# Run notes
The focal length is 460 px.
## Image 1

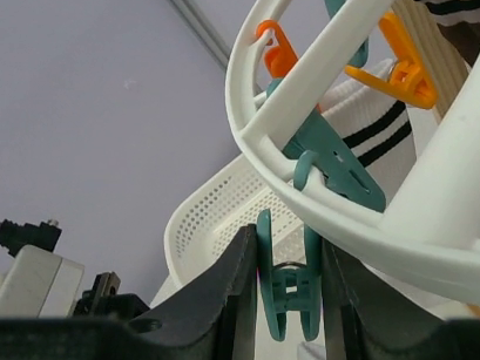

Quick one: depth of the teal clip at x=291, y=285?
Roughly 148 millimeters
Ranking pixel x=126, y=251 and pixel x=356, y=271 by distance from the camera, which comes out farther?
Pixel x=126, y=251
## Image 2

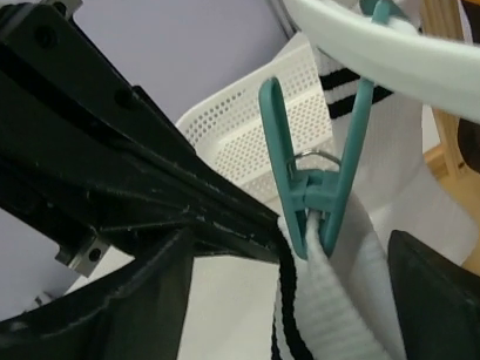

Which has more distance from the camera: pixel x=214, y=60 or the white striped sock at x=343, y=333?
Pixel x=214, y=60
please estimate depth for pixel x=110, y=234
Roughly 202 millimeters
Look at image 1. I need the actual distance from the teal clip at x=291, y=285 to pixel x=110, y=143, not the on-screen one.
Roughly 755 millimeters
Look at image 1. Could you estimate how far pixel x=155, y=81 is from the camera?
Roughly 901 millimeters
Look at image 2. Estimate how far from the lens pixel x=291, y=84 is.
Roughly 835 millimeters
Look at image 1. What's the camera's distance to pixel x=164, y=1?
Roughly 895 millimeters
